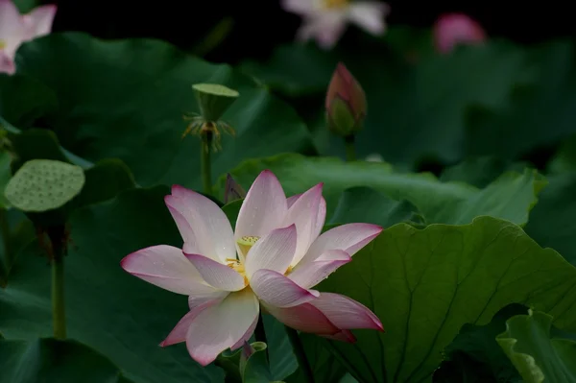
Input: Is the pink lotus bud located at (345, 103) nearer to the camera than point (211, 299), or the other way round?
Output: point (211, 299)
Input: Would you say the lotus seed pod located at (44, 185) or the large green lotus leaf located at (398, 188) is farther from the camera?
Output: large green lotus leaf
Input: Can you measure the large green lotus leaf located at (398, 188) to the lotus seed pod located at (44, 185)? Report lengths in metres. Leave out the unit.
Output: 0.52
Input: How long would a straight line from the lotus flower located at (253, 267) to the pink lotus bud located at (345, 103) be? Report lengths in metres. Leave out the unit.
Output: 0.58
